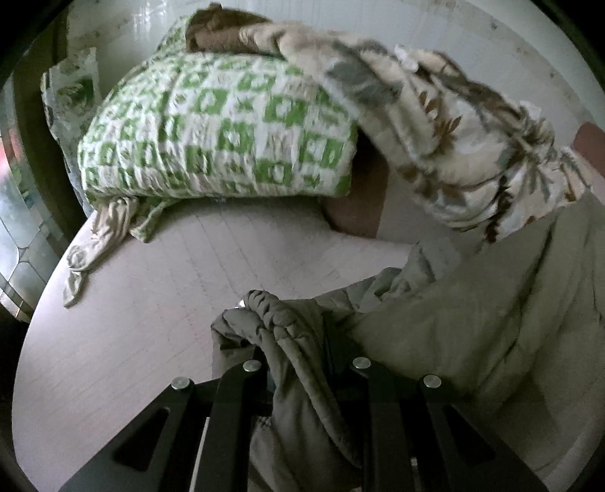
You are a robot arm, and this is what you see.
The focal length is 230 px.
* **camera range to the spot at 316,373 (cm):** 8.1
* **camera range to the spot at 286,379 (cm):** 7.9
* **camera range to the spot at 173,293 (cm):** 26.5
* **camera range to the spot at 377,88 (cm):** 21.3
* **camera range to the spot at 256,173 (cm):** 25.5
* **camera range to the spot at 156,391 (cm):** 18.7
